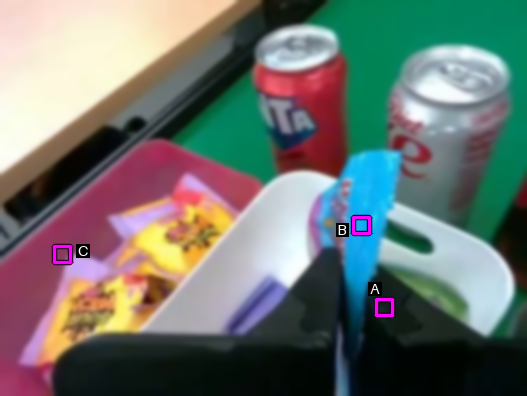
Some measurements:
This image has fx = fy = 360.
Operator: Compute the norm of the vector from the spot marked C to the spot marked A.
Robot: It comes to 0.265m.
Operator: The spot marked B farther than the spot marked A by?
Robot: 0.021m more distance.
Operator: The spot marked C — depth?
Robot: 0.269m.
